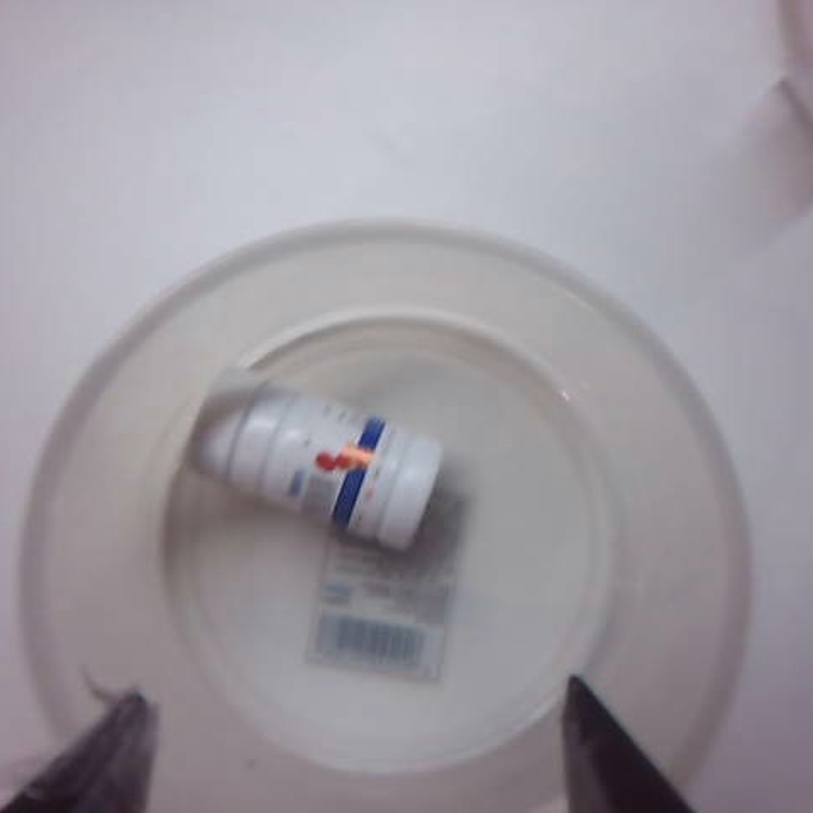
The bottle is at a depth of 19cm.
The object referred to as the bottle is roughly 6cm long.
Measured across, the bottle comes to 3cm.
